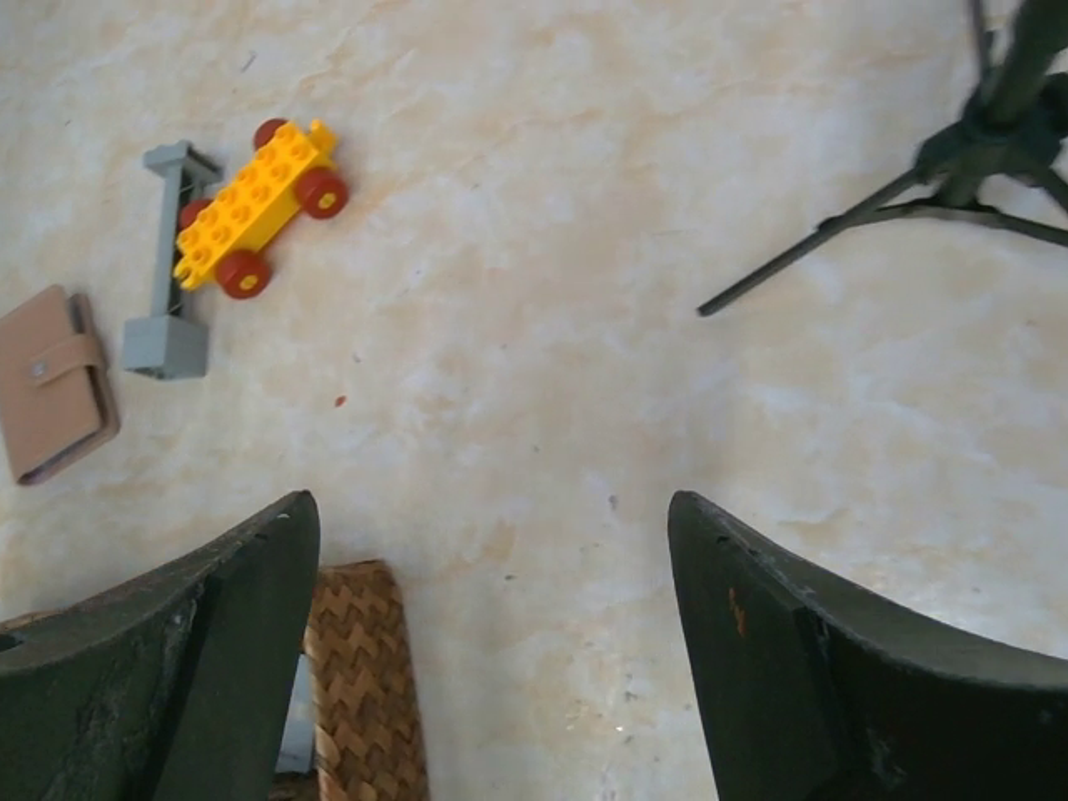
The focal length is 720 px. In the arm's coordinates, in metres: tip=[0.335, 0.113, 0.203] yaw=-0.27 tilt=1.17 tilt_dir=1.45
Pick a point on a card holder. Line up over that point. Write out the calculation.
Card holder: pixel (57, 416)
Spot straight below the gripper: (639, 558)
Error right in the picture ≈ -0.338 m
Error up in the picture ≈ 0.089 m
Picture right, in the arm's axes = (cos(yaw), sin(yaw)) = (cos(-0.27), sin(-0.27)) = (0.964, -0.267)
Picture up, in the arm's axes = (-sin(yaw), cos(yaw)) = (0.267, 0.964)
Move = error right * picture right + error up * picture up = -0.338 * (0.964, -0.267) + 0.089 * (0.267, 0.964) = (-0.302, 0.176) m
New position = tip + move = (0.335, 0.113) + (-0.302, 0.176) = (0.033, 0.289) m
Distance to move = sqrt((-0.302)^2 + 0.176^2) = 0.350 m
Lined up before the move (within 0.02 m)? 0.350 >= 0.02, so no
